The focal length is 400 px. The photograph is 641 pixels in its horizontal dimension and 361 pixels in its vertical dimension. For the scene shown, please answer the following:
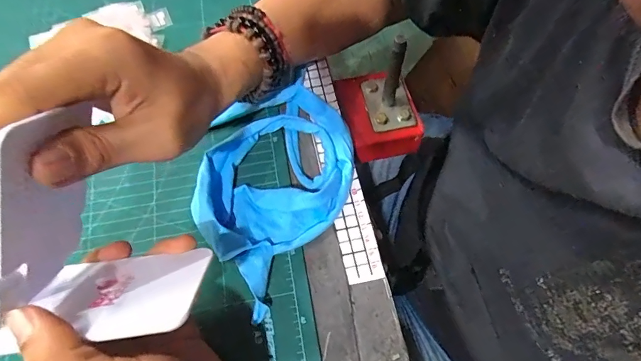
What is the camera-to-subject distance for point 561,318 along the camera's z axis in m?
0.226

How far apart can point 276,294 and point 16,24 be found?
15.35 inches

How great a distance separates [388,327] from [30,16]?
463mm

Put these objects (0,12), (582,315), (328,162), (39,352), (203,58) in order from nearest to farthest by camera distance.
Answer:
(39,352) → (582,315) → (203,58) → (328,162) → (0,12)

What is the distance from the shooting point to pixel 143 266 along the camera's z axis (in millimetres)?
228

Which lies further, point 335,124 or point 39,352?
point 335,124

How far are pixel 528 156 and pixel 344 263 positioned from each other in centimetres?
14.9

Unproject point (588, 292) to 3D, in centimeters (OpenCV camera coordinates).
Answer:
(14.0, 5.9, 20.7)

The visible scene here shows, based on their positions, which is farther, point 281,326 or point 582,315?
point 281,326

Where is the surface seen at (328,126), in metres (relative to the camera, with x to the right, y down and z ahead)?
(0.007, -0.046, 0.335)

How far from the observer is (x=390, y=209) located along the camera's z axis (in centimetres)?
53.2

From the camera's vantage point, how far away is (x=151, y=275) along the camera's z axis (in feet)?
0.716

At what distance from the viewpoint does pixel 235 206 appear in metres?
0.311

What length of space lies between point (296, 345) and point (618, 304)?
0.608 ft

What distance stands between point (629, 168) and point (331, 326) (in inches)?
7.75

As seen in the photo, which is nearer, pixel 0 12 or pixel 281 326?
pixel 281 326

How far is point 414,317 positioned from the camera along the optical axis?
463 mm

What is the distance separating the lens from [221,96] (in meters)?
0.259

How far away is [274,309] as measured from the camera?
279mm

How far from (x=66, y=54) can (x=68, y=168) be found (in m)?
0.052

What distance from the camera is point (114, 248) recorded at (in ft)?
0.768

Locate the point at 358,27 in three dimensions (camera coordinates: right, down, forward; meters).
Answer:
(0.034, -0.136, 0.352)

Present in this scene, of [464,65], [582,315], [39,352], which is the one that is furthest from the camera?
[464,65]
